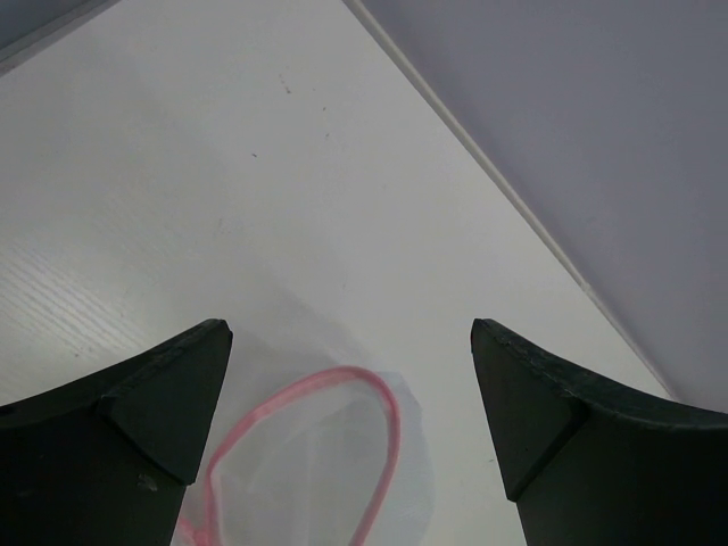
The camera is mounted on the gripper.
nearer to lens (the surface at [225, 364] / the surface at [208, 23]):
the surface at [225, 364]
the surface at [289, 138] z-depth:
39 centimeters
the surface at [303, 438] z distance from camera:
36 centimeters
the surface at [375, 130] z-depth:
45 centimeters
nearest pick (the surface at [573, 394], the surface at [487, 361]):
the surface at [573, 394]
Euclidean distance the surface at [375, 130] to the surface at [289, 138]:
10 centimeters
direct distance the surface at [573, 394]–the surface at [487, 361]:
5 centimeters
